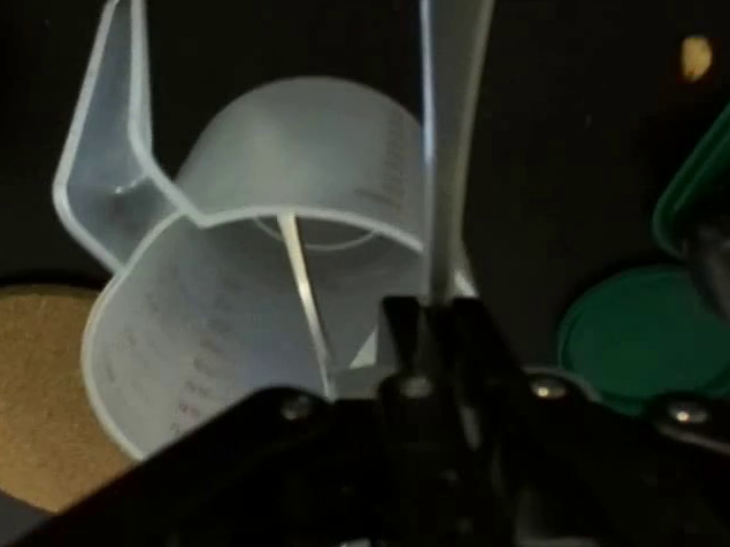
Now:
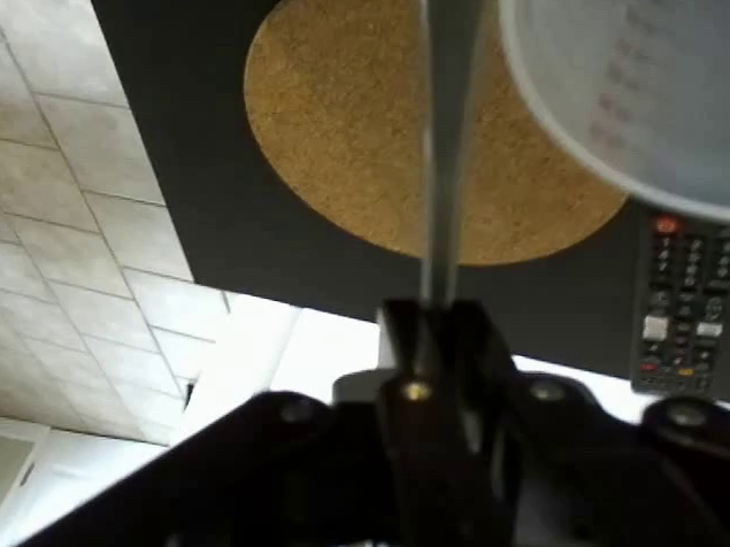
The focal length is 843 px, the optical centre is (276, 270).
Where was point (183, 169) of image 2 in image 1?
out of view
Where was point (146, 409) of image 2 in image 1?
out of view
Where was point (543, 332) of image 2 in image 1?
out of view
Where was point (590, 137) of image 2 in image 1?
hidden
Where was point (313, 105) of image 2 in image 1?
out of view
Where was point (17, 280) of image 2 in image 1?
out of view
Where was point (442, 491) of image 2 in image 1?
on the gripper
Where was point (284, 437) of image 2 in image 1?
on the gripper
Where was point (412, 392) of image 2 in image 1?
on the gripper
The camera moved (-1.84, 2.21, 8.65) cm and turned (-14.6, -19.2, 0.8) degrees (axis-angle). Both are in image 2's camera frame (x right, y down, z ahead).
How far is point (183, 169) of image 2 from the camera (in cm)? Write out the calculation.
Same point in image 1: out of view, so can't triangulate
Depth by eye ≈ 48.5 cm
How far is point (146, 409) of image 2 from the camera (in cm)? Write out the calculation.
Same point in image 1: out of view, so can't triangulate
Depth by eye ≈ 319.8 cm
